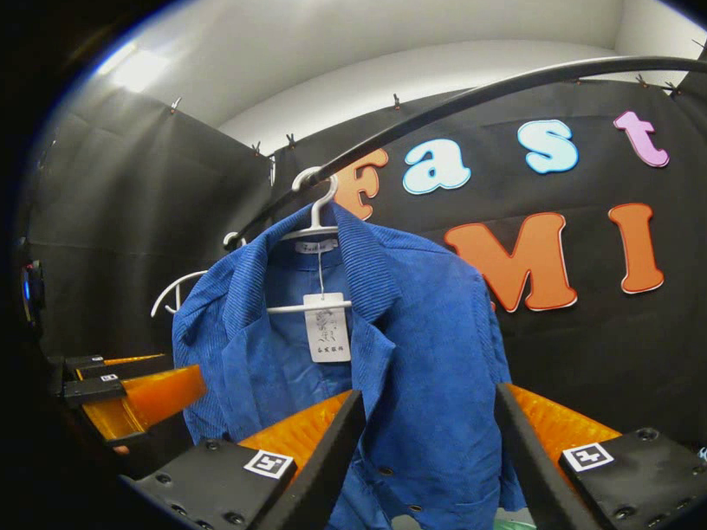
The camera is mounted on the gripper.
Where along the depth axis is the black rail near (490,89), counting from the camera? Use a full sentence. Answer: Measured from the camera, the black rail near (490,89) is 6.9 inches away.
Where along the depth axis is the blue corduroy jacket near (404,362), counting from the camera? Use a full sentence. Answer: Measured from the camera, the blue corduroy jacket near (404,362) is 11.5 inches away.
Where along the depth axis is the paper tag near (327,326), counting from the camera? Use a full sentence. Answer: Measured from the camera, the paper tag near (327,326) is 13.6 inches away.
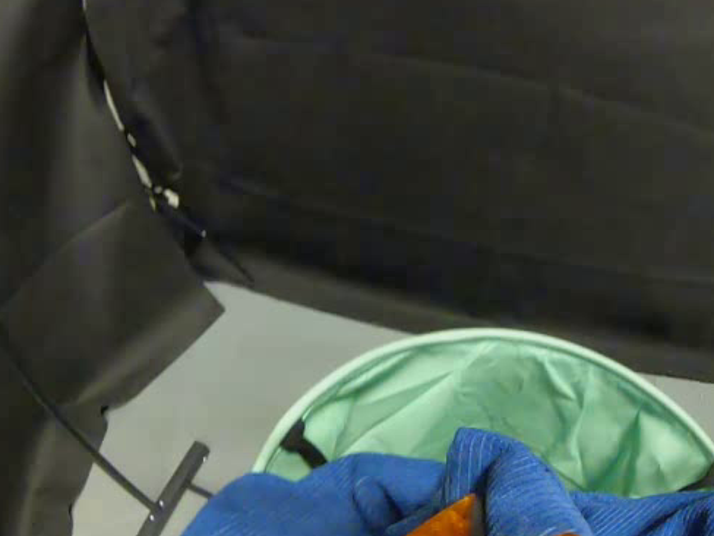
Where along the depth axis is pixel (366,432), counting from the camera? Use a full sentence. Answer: Measured from the camera, pixel (366,432) is 14.3 inches away.
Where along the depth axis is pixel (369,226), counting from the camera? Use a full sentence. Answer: Measured from the camera, pixel (369,226) is 32.9 inches away.
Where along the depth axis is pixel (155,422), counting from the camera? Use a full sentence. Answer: Measured from the camera, pixel (155,422) is 28.8 inches away.
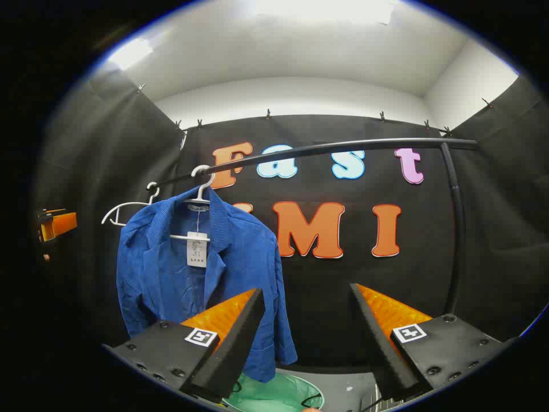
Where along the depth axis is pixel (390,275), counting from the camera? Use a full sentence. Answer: Measured from the camera, pixel (390,275) is 29.7 inches away.
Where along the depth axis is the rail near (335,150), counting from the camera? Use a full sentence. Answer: Measured from the camera, the rail near (335,150) is 11.3 inches away.
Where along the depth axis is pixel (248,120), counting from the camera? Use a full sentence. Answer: Measured from the camera, pixel (248,120) is 49.8 inches away.
